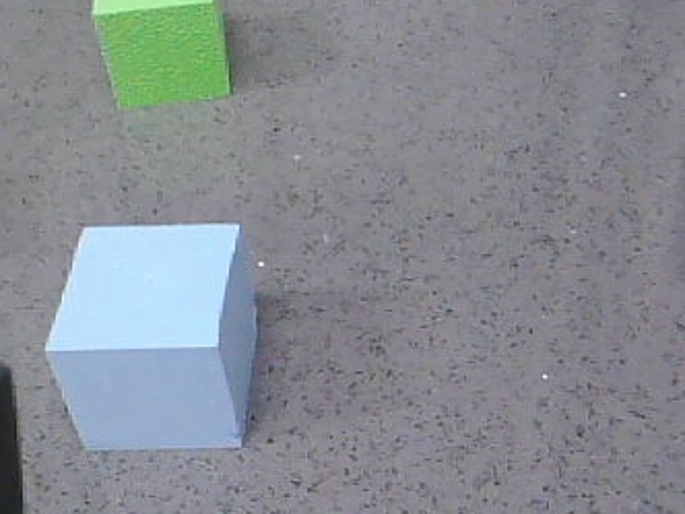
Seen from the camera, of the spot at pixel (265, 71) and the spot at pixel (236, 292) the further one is the spot at pixel (265, 71).
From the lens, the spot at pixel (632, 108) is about 51.7 centimetres away.
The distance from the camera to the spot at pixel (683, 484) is 36.5 centimetres.
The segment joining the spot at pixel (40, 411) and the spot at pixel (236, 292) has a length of 9.6 centimetres.
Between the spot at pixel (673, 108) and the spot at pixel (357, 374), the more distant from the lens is the spot at pixel (673, 108).
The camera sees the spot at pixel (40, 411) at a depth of 41.0 centimetres.
